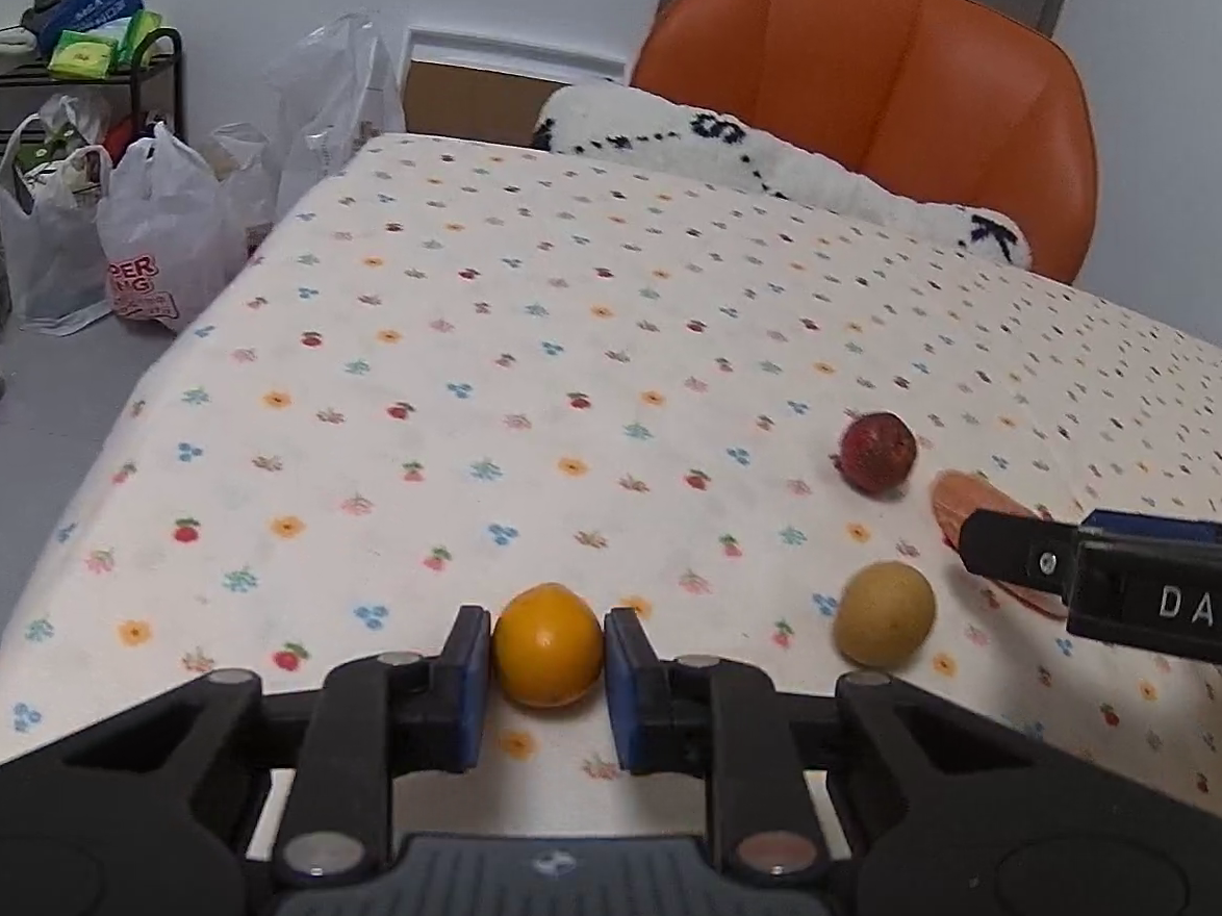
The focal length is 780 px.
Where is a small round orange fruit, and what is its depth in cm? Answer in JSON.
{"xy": [545, 641], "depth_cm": 15.0}
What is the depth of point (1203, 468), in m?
0.299
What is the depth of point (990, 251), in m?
0.601
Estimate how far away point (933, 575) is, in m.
0.214
